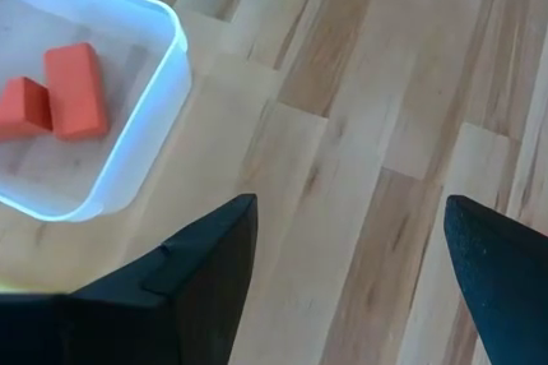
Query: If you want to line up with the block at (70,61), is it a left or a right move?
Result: Left, that's it.
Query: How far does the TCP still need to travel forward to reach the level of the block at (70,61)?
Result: Around 16.7 cm to go.
